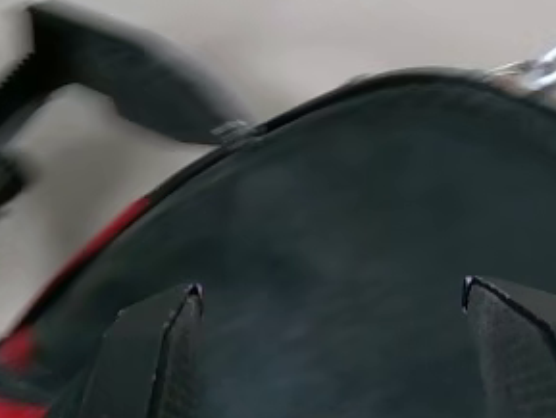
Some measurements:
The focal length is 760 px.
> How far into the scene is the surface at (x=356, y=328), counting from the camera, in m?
0.179 metres
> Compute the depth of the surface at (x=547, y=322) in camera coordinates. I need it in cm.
7.9 centimetres
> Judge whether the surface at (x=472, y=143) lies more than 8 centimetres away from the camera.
yes
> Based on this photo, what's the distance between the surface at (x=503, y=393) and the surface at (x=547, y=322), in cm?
1.6 centimetres
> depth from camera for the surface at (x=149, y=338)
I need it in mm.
79 millimetres
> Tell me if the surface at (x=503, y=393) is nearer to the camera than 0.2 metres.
yes
